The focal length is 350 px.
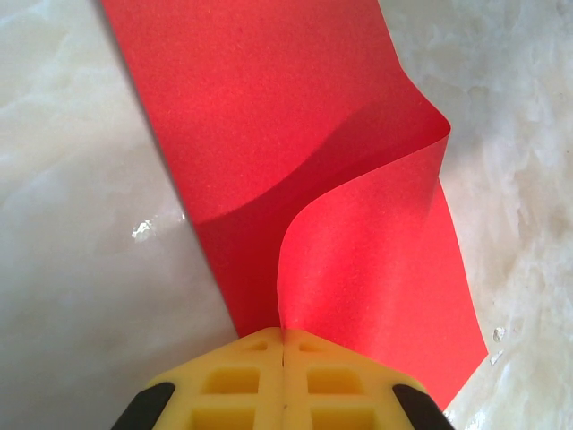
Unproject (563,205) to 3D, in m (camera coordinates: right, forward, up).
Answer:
(0.161, 0.198, 0.007)

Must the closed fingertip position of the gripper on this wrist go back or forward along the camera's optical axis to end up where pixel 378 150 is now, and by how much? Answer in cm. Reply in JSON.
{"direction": "forward", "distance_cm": 2.7}

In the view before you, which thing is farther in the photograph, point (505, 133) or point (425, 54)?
point (505, 133)

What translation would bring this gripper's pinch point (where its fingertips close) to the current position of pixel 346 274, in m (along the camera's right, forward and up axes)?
(0.019, 0.014, 0.017)

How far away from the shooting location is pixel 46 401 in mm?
69

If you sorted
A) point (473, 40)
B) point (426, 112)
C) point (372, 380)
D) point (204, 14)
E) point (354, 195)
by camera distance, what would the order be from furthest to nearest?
point (473, 40) > point (426, 112) > point (354, 195) > point (204, 14) > point (372, 380)

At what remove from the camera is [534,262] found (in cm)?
17.6

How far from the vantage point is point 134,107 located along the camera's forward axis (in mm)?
81

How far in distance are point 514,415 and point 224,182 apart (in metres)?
0.168

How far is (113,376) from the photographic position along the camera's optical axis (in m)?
0.075

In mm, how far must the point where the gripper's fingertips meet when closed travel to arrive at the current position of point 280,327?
5

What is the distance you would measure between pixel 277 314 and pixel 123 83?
69 mm

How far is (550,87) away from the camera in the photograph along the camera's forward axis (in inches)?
7.88

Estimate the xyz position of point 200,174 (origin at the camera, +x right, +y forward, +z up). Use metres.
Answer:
(-0.020, 0.088, 0.011)

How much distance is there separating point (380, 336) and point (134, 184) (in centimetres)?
8.6

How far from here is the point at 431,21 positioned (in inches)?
5.67

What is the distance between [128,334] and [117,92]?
5.4cm

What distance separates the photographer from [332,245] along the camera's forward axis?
4.15 inches

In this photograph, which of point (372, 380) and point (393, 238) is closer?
point (372, 380)

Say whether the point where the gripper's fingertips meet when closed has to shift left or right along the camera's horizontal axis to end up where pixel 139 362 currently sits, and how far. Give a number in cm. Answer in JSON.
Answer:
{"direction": "left", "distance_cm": 3.2}

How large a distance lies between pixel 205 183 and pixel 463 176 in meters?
0.114

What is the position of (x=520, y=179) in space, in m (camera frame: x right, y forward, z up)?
(0.120, 0.174, 0.019)

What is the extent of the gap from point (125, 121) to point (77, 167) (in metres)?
0.015

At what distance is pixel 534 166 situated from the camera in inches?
7.19

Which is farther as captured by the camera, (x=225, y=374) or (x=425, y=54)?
(x=425, y=54)

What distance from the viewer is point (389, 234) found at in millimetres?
117

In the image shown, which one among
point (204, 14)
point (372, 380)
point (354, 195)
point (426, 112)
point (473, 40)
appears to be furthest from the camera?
point (473, 40)
